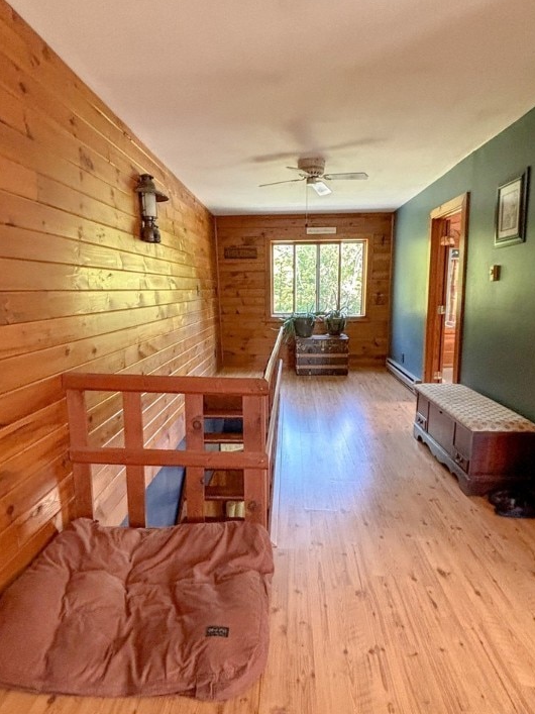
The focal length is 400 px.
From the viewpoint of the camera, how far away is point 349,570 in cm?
190

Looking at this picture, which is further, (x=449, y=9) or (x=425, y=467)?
(x=425, y=467)

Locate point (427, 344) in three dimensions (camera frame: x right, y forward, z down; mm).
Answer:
(1925, 4741, -144)

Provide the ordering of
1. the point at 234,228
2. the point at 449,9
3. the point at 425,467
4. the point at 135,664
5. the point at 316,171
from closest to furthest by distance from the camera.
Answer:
the point at 135,664 < the point at 449,9 < the point at 425,467 < the point at 316,171 < the point at 234,228

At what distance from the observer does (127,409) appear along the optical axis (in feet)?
6.18

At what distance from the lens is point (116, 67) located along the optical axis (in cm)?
203

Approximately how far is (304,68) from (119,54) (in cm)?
91

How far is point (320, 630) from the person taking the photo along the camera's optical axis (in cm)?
157

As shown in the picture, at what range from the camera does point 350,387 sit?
538 centimetres

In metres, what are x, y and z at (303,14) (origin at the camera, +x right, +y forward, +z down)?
(0.15, 1.65, -1.42)

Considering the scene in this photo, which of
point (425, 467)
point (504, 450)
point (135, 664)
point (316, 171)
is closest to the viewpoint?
point (135, 664)

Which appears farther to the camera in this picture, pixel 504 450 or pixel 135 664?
pixel 504 450

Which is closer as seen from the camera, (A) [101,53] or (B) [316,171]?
(A) [101,53]

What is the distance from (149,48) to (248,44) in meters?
0.47

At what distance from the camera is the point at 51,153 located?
1842 mm

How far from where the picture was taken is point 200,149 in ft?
10.8

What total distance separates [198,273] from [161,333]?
6.19ft

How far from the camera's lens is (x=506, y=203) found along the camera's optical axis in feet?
9.29

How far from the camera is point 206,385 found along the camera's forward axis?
5.91ft

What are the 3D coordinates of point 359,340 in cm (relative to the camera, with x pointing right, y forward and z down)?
(155, 663, -27)

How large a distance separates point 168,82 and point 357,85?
3.47 feet

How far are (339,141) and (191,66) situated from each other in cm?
145

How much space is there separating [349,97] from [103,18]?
1.38 metres
